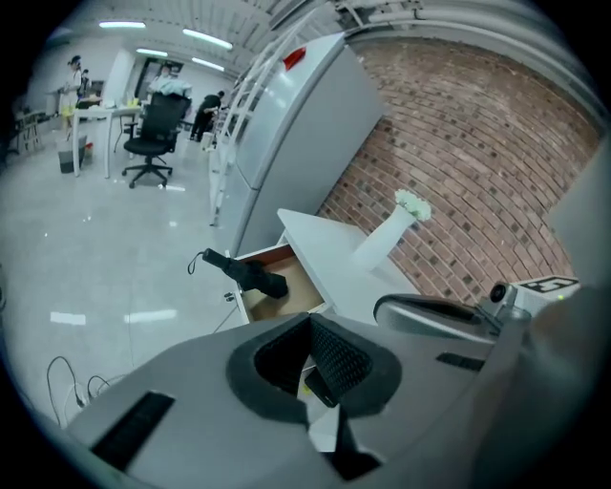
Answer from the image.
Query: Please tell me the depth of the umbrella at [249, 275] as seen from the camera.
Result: about 15.2 inches
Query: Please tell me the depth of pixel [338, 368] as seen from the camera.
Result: about 2.7 inches
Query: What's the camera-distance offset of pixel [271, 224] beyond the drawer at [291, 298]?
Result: about 14.9 inches
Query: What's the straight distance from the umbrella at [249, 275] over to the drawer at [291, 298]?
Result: about 8.7 inches
